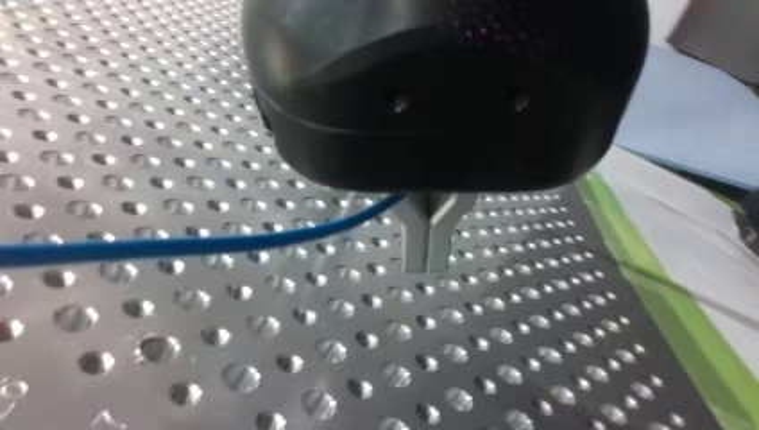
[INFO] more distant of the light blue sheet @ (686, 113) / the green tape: light blue sheet
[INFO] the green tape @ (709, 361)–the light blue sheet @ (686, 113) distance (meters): 0.788
